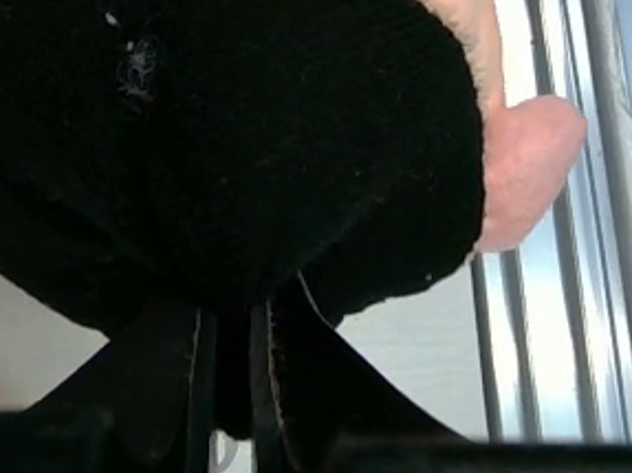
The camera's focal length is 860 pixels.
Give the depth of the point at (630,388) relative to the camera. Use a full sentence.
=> The point at (630,388) lies at roughly 42 cm from the camera.
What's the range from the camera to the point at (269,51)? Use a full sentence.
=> The estimated depth of the point at (269,51) from the camera is 11 cm.
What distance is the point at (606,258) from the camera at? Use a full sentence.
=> In camera coordinates, the point at (606,258) has a depth of 43 cm.
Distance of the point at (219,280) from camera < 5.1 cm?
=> No
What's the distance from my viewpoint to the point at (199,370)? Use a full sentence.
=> In camera coordinates, the point at (199,370) has a depth of 9 cm.
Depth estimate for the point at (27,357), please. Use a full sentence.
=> The distance from the camera to the point at (27,357) comes out to 35 cm.
